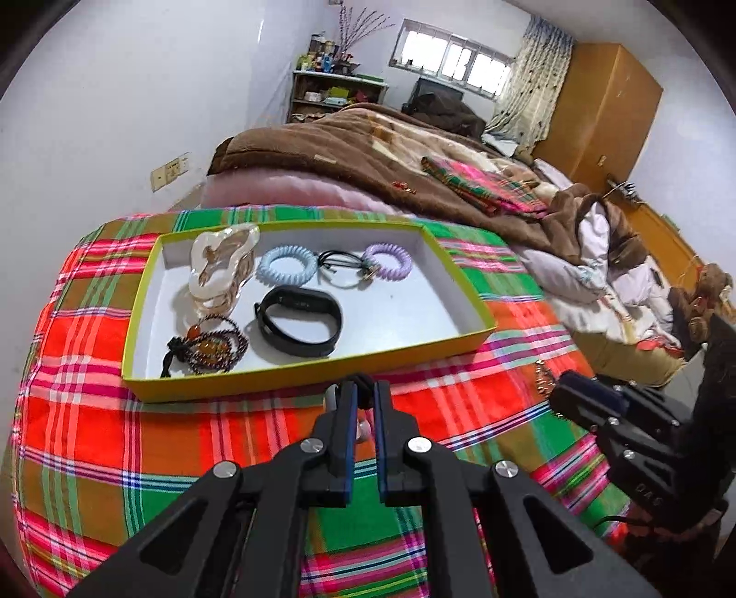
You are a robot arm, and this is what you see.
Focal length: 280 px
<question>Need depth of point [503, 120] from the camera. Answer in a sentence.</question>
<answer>The z-distance from the camera to point [503, 120] is 184.0 centimeters.</answer>
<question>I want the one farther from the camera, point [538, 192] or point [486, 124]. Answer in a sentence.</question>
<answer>Out of point [538, 192] and point [486, 124], the one further from the camera is point [486, 124].</answer>
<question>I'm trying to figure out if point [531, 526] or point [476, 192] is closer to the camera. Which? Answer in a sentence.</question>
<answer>Weighing point [531, 526] against point [476, 192] for camera distance, the nearer is point [531, 526].</answer>
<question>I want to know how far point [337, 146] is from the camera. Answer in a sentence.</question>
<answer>As far as I can tell, point [337, 146] is 50.0 centimeters from the camera.</answer>
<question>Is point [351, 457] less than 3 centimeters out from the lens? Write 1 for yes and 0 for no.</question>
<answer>0</answer>
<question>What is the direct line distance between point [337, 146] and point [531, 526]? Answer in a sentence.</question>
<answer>The real-world distance between point [337, 146] and point [531, 526] is approximately 61.0 centimeters.</answer>
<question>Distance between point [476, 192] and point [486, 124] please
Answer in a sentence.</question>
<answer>A string stretched from point [476, 192] to point [486, 124] would measure 207.5 centimeters.</answer>
